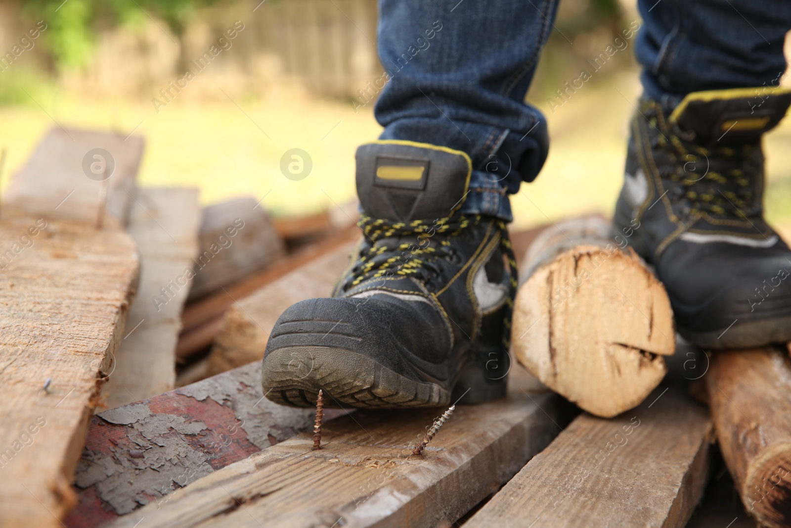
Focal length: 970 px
lens-to-rusty screw at (318, 420) distance: 57 cm
foreground pick, the wooden plank at (152, 302) vs the cracked wood at (592, 318): The cracked wood
the rubber boot sole at (342, 381) distance from viewpoint: 57 cm
the work boot at (405, 295) camera range: 64 cm
